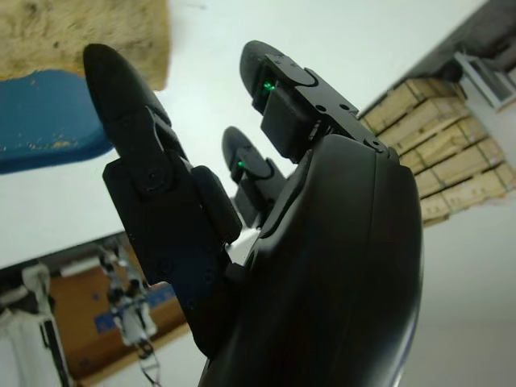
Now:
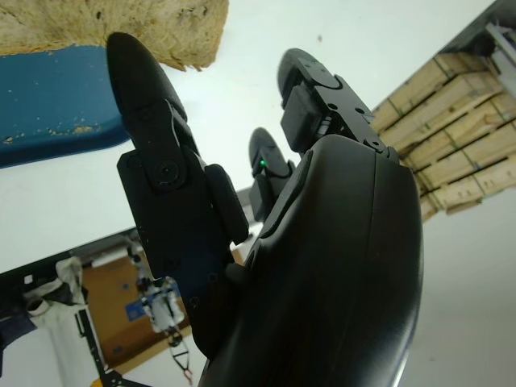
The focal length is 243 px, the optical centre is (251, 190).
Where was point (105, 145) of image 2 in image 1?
[82, 159]
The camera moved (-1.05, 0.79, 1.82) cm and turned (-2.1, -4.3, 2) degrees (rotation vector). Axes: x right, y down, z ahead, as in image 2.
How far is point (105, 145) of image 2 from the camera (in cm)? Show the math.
Same point in image 1: (82, 159)
Lens distortion: small
With the camera's turn undone = (82, 159) rotated by (2.1, 4.3, -2) degrees = (106, 157)
Shift in y = 157 - 145 = 12 px
Pixels from centre = 157 - 190 = -33 px
Depth = (focal length * move down - pixels from centre * move ahead) / shift = (243 * 0.79 - (-33) * 1.82) / 12 = (191.97 - (-60.06)) / 12 = 252.03 / 12 = 21.0 cm
